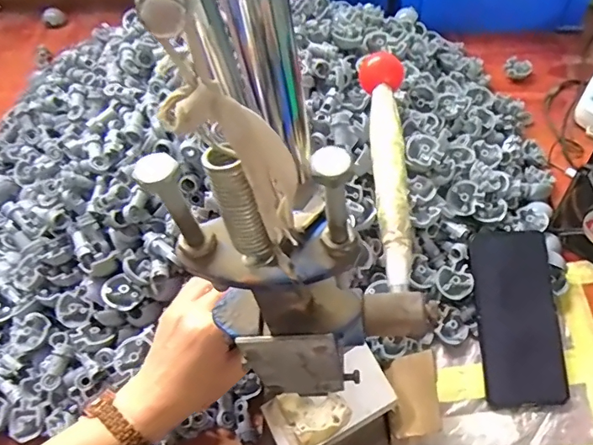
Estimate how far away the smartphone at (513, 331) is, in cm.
46.9
